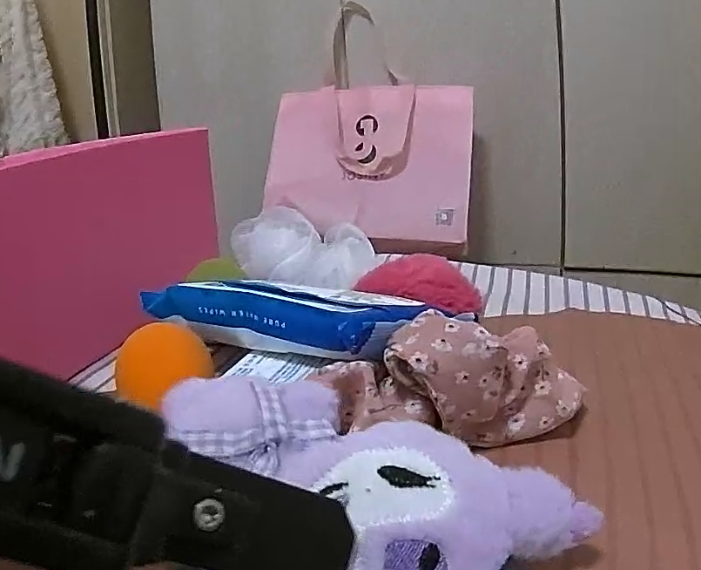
<question>What is the true 3D distance from the spot at (181, 76) to the spot at (62, 369)?
1. 546 millimeters
2. 938 millimeters</question>
<answer>2</answer>
<question>Give me the range from the camera to the spot at (290, 48).
1. 10712 millimeters
2. 1067 millimeters
3. 4966 millimeters
4. 2302 millimeters</question>
<answer>2</answer>
<question>How far away does the spot at (593, 473) sit from the point where this was shot?
1. 390 millimeters
2. 202 millimeters</question>
<answer>2</answer>
<question>is the camera less than 400 millimeters away from the spot at (46, 231)
1. Yes
2. No</question>
<answer>1</answer>
<question>What distance is the spot at (181, 76) from the camera at?
1. 1118 millimeters
2. 527 millimeters</question>
<answer>1</answer>
